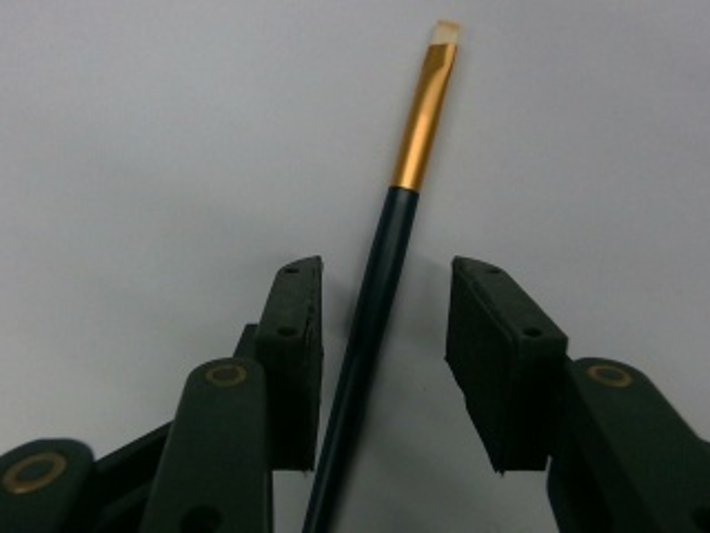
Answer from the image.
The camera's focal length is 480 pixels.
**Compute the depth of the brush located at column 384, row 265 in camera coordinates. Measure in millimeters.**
113 mm.

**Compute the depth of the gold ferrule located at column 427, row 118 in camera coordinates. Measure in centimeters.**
Close to 11.3 cm.

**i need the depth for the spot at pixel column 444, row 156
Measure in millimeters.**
About 116 mm from the camera.

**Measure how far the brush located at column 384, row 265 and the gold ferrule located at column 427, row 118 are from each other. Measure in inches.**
I'd say 1.4 in.

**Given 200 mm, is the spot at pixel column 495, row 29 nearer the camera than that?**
yes

